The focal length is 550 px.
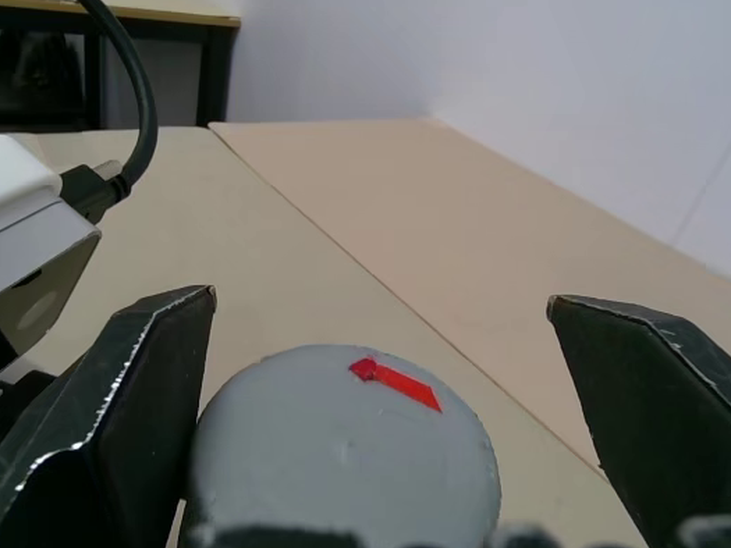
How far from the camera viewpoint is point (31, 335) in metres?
0.125

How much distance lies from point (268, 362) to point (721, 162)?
2.224 ft

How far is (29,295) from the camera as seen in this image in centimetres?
10.8

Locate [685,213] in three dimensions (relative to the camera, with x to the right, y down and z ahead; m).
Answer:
(0.372, -0.071, 0.649)

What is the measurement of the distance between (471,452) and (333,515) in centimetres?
2.2

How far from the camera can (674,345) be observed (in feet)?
0.235

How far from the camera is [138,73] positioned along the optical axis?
7.00 inches

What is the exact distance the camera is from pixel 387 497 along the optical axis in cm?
6.9

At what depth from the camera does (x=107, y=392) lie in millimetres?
61

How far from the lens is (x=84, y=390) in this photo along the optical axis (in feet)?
0.200

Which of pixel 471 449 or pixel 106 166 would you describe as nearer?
pixel 471 449

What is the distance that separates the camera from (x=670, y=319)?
0.253 feet

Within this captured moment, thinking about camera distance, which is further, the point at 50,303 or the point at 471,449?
the point at 50,303

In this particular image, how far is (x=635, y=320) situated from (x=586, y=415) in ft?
0.070

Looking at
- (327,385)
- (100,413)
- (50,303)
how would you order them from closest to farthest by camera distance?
(100,413), (327,385), (50,303)

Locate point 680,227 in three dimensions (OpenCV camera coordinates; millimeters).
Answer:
(369, -55, 656)

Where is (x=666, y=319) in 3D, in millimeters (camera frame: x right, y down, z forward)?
(41, 6, 77)

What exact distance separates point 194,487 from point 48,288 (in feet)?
0.219

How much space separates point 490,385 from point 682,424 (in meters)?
0.305

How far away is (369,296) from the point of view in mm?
423

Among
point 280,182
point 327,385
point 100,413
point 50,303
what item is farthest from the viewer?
point 280,182

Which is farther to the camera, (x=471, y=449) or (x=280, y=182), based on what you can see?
(x=280, y=182)
